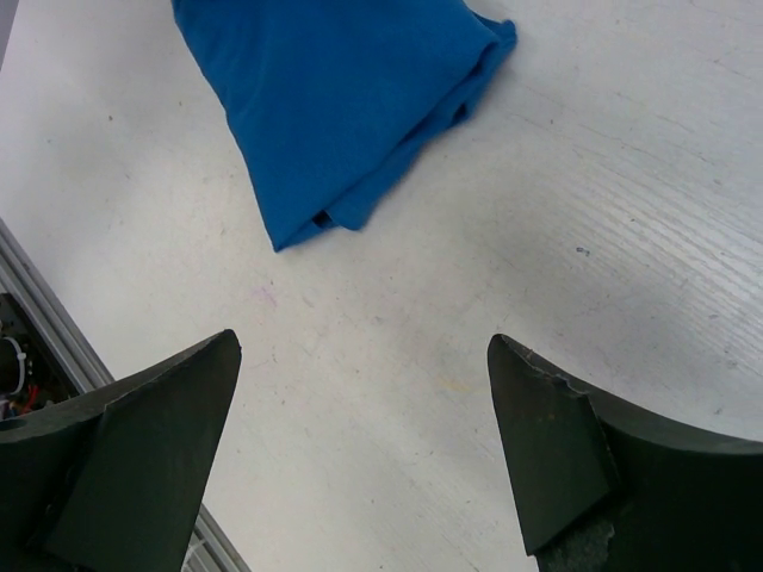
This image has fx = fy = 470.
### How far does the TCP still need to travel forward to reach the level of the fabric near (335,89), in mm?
around 195 mm

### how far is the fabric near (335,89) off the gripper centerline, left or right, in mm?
23 mm to the left

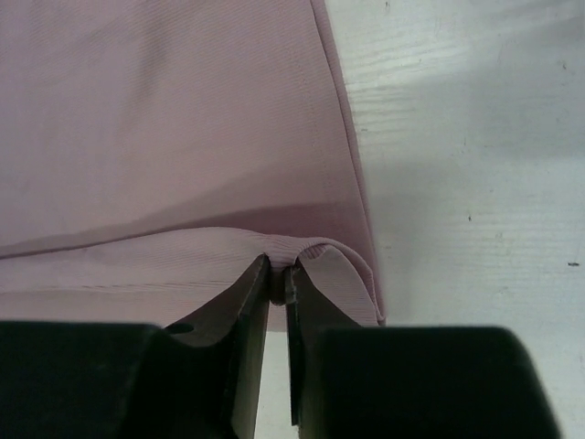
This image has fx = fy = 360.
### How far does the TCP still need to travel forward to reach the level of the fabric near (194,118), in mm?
around 100 mm

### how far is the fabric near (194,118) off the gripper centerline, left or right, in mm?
53 mm to the left

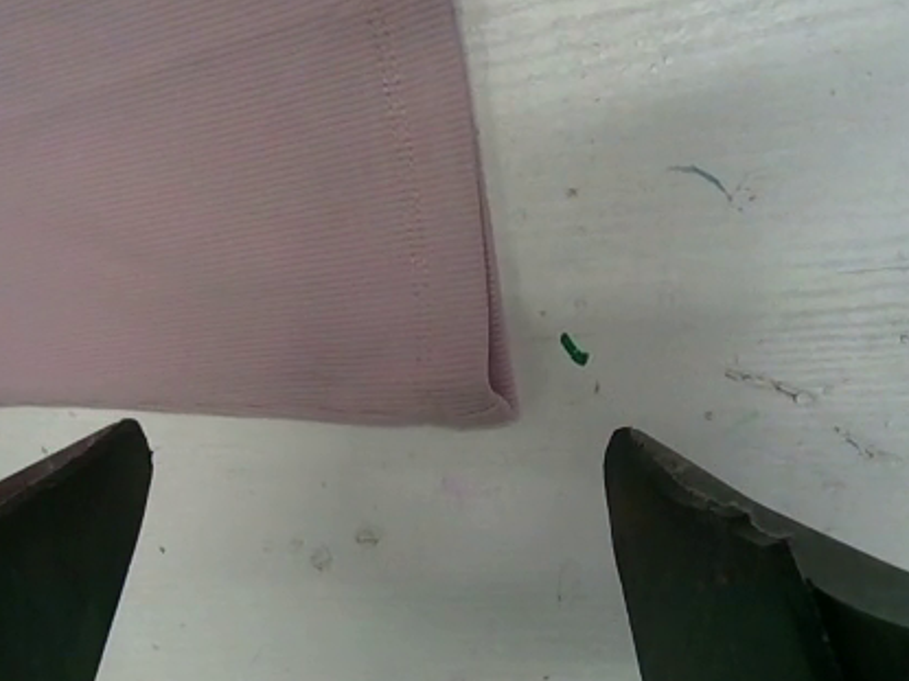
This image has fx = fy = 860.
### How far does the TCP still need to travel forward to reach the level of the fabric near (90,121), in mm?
around 92 mm

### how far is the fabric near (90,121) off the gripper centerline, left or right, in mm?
72 mm to the left

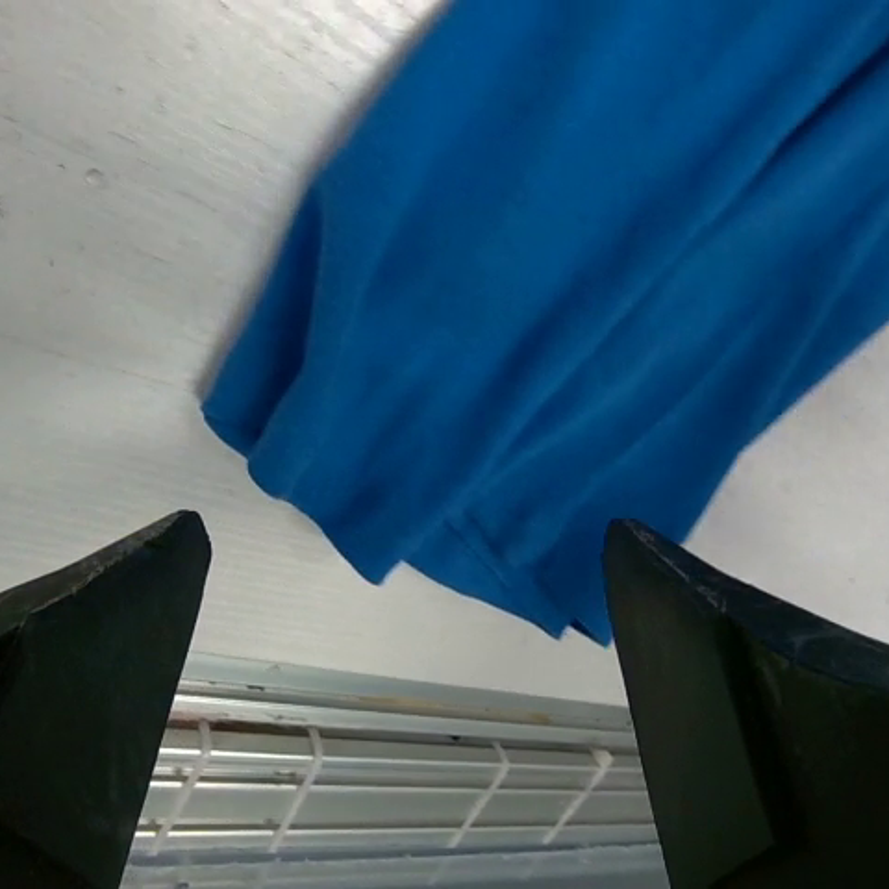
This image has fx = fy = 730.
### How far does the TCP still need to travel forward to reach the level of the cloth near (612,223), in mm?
around 90 mm

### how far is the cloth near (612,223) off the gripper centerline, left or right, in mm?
54 mm to the right

